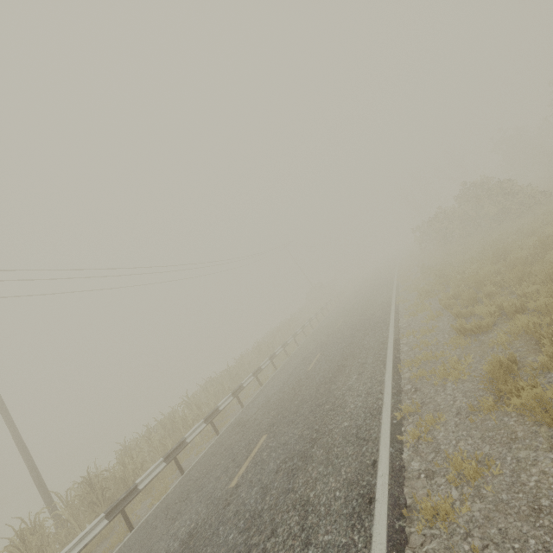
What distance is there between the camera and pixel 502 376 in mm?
4277

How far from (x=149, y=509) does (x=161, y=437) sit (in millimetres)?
4443

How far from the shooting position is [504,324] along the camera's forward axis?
634 centimetres

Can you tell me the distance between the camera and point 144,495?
9.55 m

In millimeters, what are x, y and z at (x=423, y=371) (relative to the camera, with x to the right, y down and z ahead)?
(3307, 2143, 6207)

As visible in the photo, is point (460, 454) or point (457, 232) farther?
point (457, 232)

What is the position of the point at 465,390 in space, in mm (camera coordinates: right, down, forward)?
(3417, 2056, 5004)

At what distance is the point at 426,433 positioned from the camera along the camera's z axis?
452 cm

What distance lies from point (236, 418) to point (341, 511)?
846 cm

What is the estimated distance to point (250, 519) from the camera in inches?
184

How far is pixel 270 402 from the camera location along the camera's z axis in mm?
10422

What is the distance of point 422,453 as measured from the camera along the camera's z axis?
4.22m

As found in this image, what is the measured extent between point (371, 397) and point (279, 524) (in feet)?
10.5

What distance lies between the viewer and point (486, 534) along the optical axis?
109 inches

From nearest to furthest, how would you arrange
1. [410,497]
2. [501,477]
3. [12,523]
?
[501,477], [410,497], [12,523]

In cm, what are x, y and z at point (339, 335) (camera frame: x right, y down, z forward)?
(322, 304, 1420)

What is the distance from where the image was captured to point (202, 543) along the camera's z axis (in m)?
4.83

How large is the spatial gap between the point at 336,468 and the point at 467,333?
15.7 ft

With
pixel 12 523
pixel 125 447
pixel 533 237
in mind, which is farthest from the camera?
pixel 12 523

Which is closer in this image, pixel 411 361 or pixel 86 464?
pixel 411 361

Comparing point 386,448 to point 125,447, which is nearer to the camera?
point 386,448
